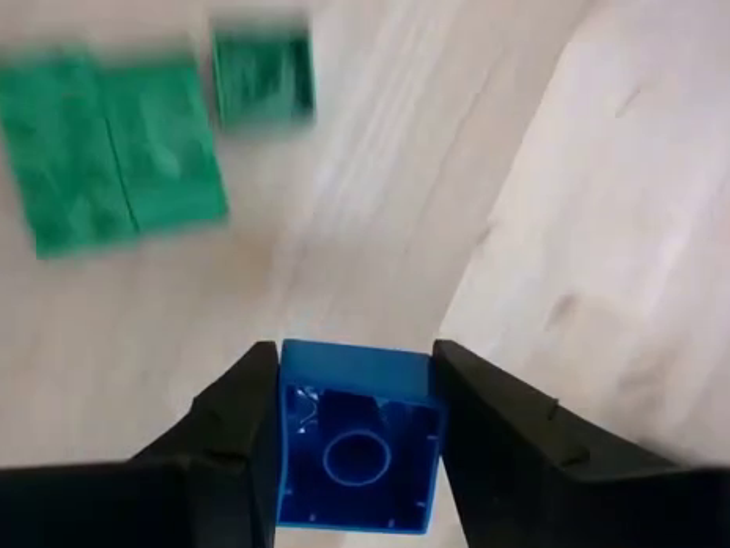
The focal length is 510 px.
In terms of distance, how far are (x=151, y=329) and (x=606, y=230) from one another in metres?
0.196

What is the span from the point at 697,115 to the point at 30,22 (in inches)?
10.57

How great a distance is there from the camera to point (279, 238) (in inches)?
7.63

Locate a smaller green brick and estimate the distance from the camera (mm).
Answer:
[263, 71], 165 mm

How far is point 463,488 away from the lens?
8.9 cm

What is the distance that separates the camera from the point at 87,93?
149 mm

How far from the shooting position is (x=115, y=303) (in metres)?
0.181

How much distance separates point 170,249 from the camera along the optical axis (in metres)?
0.183

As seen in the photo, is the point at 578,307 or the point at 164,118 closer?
the point at 164,118

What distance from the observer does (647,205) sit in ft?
0.775

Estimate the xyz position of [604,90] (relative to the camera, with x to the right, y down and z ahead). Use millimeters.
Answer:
(99, -76, 221)

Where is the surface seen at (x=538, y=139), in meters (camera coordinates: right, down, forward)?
(0.071, -0.055, 0.217)

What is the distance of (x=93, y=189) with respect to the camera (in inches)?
6.05

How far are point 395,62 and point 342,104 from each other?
0.026 meters

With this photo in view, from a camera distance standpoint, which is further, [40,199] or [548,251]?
[548,251]

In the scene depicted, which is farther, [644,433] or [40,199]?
[644,433]

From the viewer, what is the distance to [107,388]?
0.184m

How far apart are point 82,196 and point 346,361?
11.1cm
